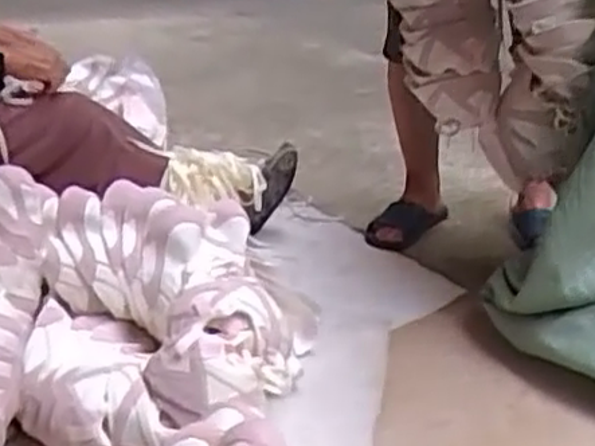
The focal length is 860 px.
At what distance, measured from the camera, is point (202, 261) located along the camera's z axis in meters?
1.24

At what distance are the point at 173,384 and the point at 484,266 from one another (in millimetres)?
746

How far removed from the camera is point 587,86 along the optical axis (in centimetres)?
118.5

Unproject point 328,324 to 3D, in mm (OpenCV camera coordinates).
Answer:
(53, 166, 1438)

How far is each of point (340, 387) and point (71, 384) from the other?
36.1 cm

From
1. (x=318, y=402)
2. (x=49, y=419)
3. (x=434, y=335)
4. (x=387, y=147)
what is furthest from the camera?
(x=387, y=147)

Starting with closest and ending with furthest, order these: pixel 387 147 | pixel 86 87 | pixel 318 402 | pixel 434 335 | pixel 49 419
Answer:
pixel 49 419 → pixel 318 402 → pixel 434 335 → pixel 86 87 → pixel 387 147

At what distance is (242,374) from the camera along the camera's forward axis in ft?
3.43

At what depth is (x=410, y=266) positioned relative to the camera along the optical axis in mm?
1632

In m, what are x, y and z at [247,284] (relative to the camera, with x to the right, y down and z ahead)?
(-0.065, 0.083, 1.209)

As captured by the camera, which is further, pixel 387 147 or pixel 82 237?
pixel 387 147

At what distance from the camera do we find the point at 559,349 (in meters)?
1.23

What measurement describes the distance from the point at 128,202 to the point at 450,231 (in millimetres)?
725

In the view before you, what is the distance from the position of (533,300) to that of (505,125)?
11.95 inches

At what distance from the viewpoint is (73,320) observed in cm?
123.6

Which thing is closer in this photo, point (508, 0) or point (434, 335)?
point (508, 0)

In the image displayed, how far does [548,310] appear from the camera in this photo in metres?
1.27

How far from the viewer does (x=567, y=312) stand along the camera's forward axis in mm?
1256

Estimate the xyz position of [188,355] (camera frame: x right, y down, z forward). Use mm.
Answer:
(-123, 153, 1041)

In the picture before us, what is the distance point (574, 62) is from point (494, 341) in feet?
1.62

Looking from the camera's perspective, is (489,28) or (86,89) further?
(86,89)

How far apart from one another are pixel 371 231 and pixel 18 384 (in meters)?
0.81

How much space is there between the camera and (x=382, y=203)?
200.0 centimetres
